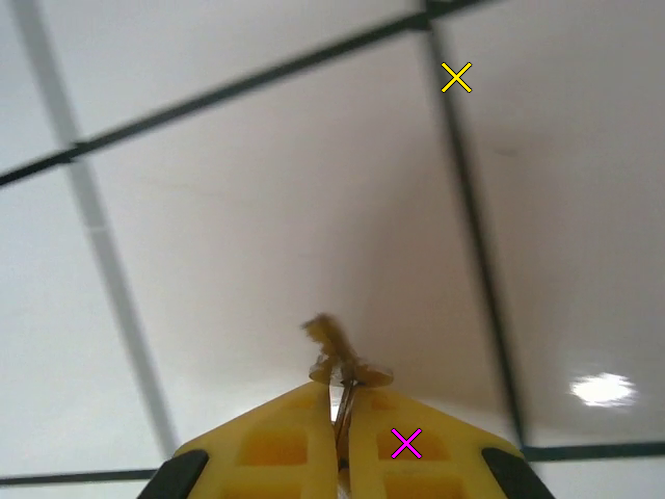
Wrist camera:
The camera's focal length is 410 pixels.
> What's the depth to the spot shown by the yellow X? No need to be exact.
Roughly 0.08m.
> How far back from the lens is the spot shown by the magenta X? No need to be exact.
Roughly 0.07m.
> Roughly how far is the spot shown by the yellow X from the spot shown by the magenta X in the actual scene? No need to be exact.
Roughly 0.07m.
